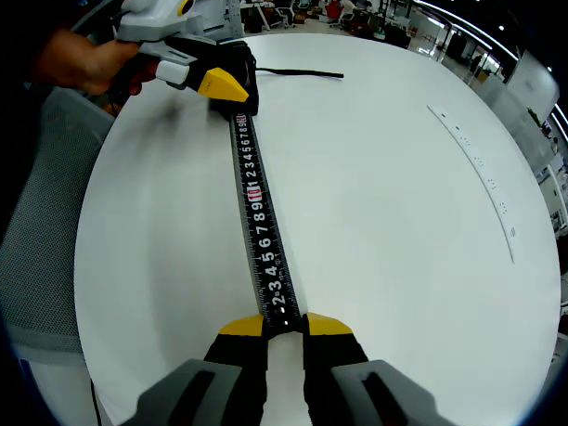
Give the depth of point (303, 81) relative to the camera. Tell me briefly.
Answer:
25.1 cm, roughly.
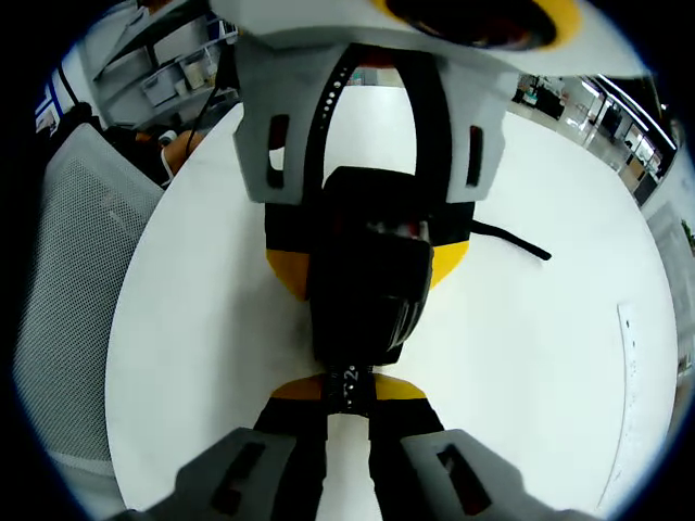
Give the depth of point (319, 86) relative to the camera. Tell me briefly.
Answer:
5.2 cm, roughly.
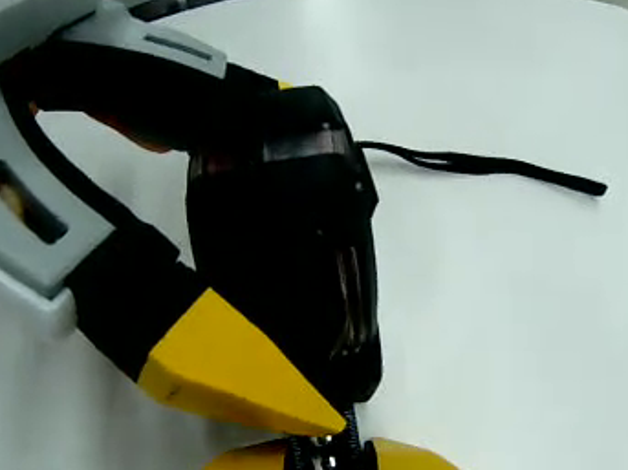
Give the depth of point (531, 110) relative to the camera. Tell me briefly.
Answer:
22.3 cm, roughly.
